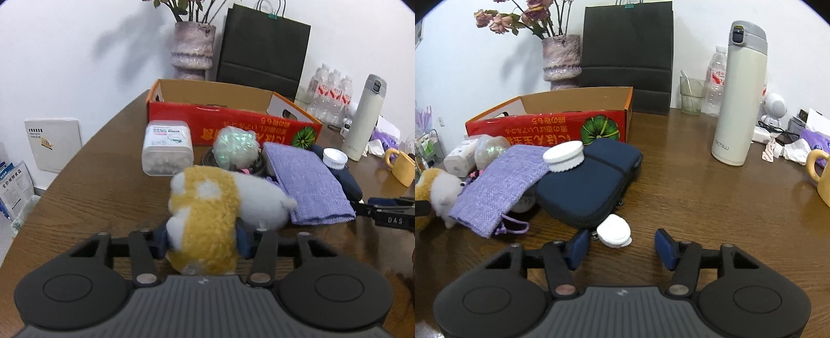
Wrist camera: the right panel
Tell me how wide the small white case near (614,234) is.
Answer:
3.0 cm.
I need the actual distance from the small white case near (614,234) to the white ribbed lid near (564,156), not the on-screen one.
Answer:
8.6 cm.
